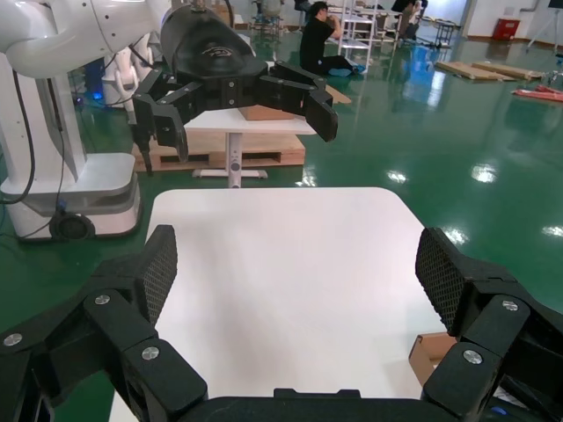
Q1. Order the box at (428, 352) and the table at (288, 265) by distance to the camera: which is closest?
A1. the box

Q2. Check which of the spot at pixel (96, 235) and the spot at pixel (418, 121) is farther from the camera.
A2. the spot at pixel (418, 121)

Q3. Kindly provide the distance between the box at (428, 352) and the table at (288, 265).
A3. 0.29 metres

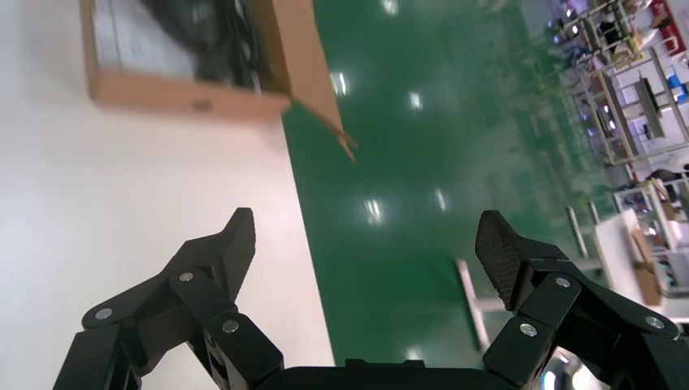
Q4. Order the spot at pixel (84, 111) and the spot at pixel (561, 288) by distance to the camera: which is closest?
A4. the spot at pixel (561, 288)

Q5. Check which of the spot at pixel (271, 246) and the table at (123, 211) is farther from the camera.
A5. the spot at pixel (271, 246)

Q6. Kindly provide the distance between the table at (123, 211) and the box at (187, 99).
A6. 0.12 metres

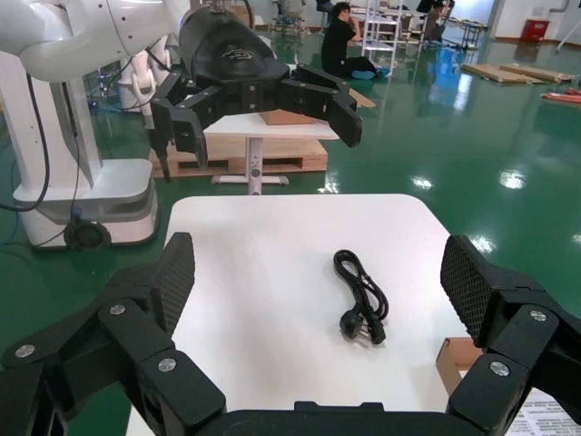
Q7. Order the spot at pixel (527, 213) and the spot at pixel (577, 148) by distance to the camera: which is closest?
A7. the spot at pixel (527, 213)

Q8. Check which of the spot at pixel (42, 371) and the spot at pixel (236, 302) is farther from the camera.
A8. the spot at pixel (236, 302)

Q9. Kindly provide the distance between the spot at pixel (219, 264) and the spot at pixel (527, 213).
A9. 2.28 metres

